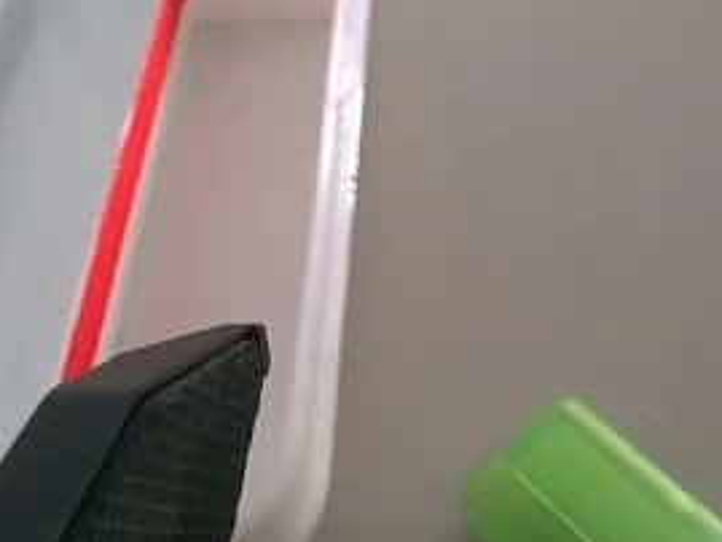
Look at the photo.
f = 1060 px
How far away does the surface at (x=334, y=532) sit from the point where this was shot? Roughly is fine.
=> Approximately 0.15 m
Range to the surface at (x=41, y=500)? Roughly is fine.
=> Approximately 0.07 m
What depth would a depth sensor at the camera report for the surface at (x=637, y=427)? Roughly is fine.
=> Approximately 0.15 m
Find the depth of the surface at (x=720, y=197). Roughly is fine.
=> Approximately 0.18 m
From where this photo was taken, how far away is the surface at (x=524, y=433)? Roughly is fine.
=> Approximately 0.15 m
